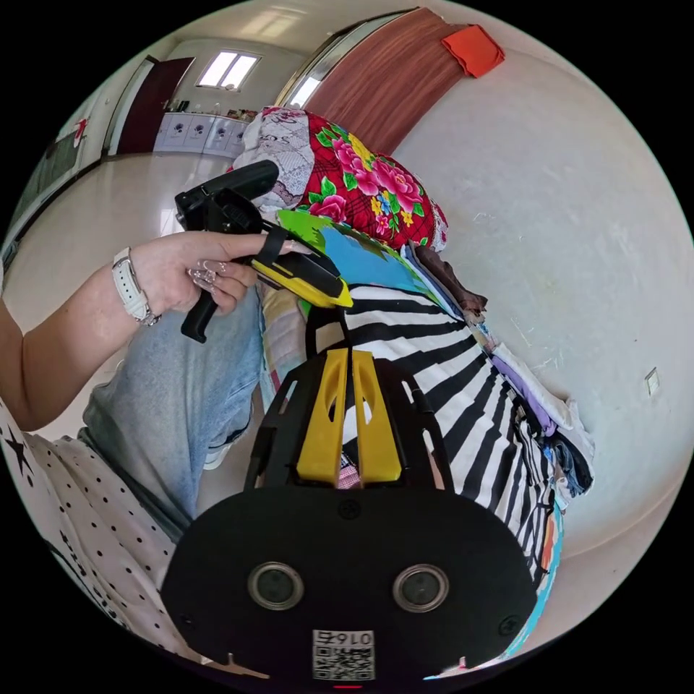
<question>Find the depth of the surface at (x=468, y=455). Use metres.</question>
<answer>0.301 m or so.</answer>
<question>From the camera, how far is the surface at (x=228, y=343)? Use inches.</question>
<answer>Around 12.6 in.</answer>
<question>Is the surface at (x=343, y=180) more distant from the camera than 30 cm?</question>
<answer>Yes</answer>
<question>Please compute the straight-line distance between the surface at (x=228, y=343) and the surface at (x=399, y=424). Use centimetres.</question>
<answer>I'd say 33.9 cm.</answer>
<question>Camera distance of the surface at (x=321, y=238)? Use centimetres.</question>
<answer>The depth is 49.1 cm.</answer>
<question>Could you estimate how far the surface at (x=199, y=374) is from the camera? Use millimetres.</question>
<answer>That's 271 mm.</answer>
